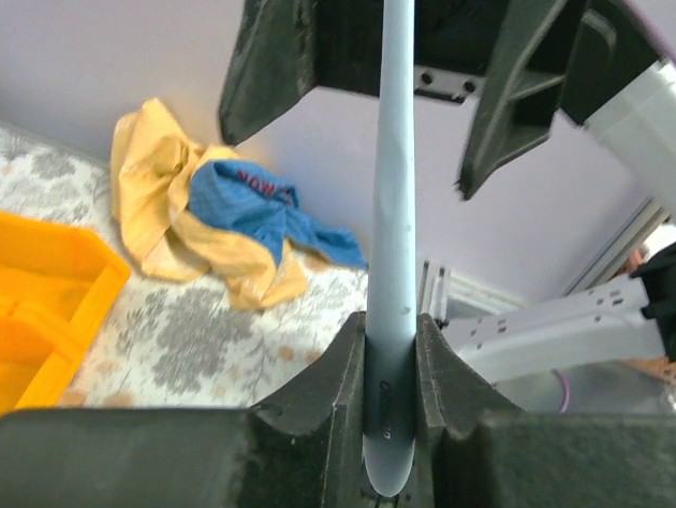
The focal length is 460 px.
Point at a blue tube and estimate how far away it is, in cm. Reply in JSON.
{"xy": [390, 373], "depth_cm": 11.6}
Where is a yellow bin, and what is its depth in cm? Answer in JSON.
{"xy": [35, 276], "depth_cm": 52.6}
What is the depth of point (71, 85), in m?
0.689
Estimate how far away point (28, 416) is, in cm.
3.4
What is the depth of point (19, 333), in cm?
42.2
